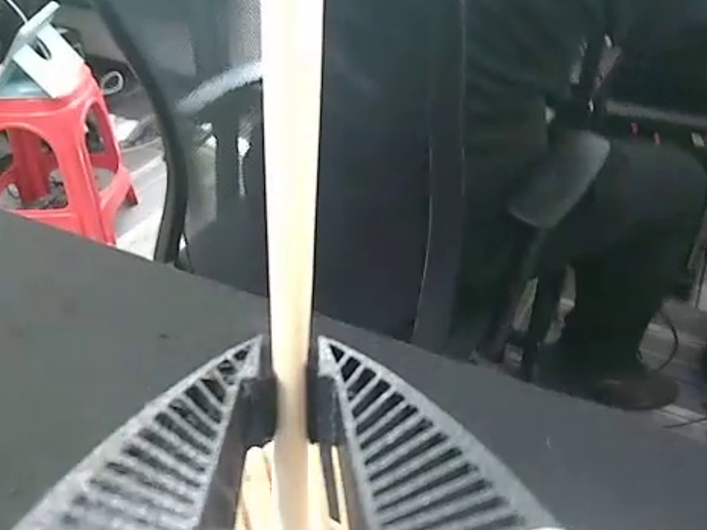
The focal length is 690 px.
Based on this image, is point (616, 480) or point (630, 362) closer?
point (616, 480)

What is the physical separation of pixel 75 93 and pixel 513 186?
884 millimetres

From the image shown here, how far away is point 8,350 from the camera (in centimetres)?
44.3

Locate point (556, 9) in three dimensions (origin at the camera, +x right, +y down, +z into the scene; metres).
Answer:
(0.185, -0.233, 0.626)

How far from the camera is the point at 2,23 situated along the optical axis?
146.4 centimetres

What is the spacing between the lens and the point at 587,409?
0.403 m

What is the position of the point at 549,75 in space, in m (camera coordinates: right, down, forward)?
(0.193, -0.187, 0.678)

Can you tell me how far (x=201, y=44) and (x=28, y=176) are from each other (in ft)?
3.012

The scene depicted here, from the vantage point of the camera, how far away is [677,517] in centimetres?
35.4

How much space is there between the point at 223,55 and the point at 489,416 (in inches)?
17.03

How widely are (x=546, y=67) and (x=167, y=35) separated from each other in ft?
1.217

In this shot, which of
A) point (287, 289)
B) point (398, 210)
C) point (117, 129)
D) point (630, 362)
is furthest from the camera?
point (117, 129)

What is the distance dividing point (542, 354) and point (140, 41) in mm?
891

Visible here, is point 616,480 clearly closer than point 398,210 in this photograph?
Yes

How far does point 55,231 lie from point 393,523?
1.675ft

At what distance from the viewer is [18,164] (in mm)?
1391

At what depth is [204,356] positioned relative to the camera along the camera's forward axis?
17.19 inches

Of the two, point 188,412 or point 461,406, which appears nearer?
point 188,412

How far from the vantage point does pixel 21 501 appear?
0.362 meters

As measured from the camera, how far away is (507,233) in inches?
30.95

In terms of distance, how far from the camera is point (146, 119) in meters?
1.619

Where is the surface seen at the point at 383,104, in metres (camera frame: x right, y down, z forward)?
(0.026, -0.142, 0.603)

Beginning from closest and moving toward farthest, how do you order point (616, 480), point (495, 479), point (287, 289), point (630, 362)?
point (495, 479), point (287, 289), point (616, 480), point (630, 362)
